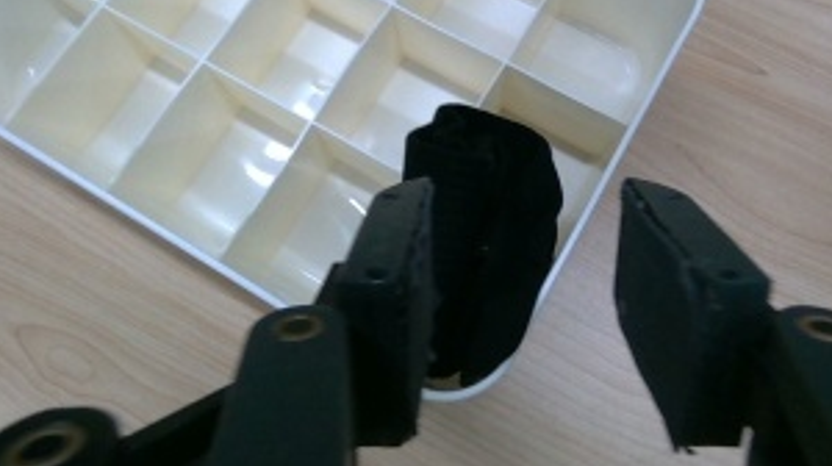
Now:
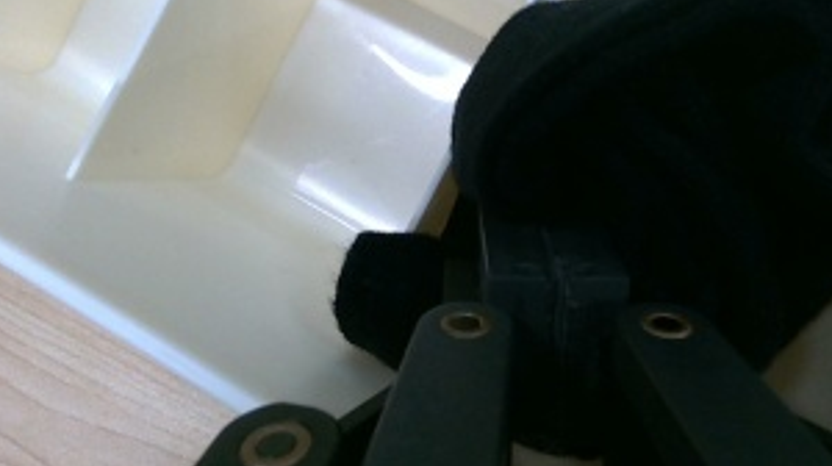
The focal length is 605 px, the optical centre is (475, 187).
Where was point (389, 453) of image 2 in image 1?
on the gripper
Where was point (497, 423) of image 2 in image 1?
on the gripper
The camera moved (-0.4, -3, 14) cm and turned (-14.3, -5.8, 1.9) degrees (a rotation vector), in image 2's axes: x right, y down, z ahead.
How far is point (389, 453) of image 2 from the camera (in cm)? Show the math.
Match in image 1: it moves with the camera, so can't triangulate
Depth ≈ 5.2 cm
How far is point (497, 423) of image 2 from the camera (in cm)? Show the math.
Match in image 1: it moves with the camera, so can't triangulate
Depth ≈ 5.5 cm
